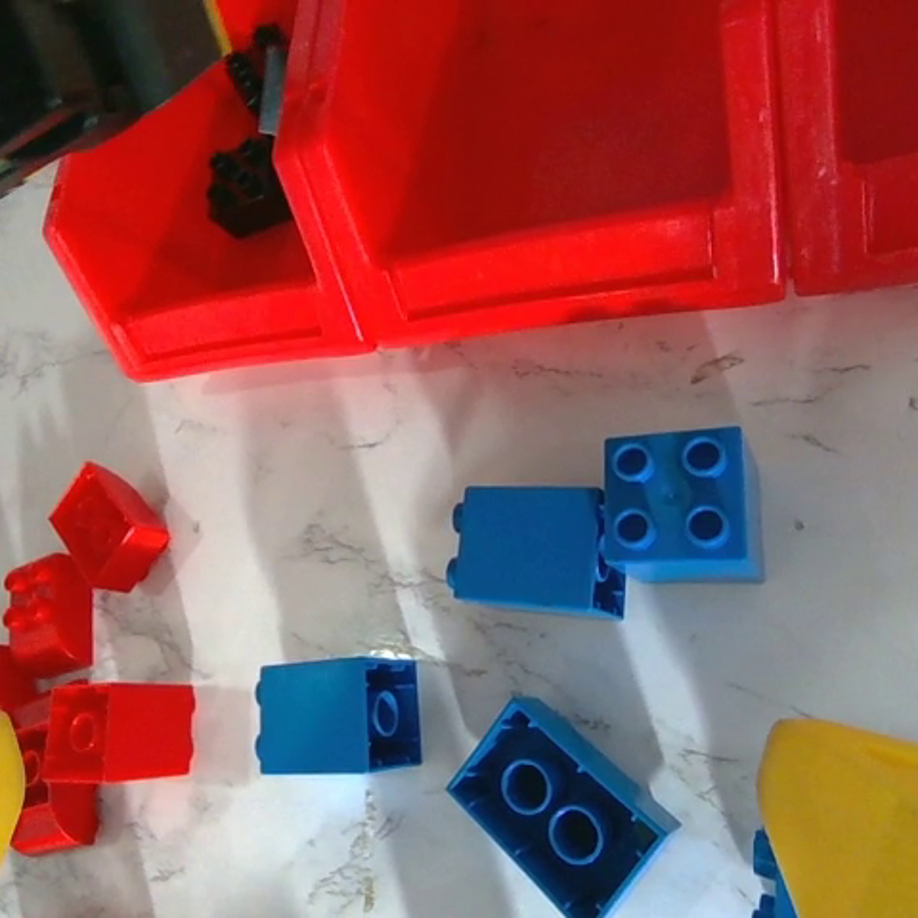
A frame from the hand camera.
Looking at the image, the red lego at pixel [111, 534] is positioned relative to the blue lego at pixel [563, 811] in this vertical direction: up.
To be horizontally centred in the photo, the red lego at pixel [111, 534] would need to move right.
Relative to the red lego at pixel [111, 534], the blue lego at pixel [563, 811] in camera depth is closer.
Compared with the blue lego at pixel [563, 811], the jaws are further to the left in the image.
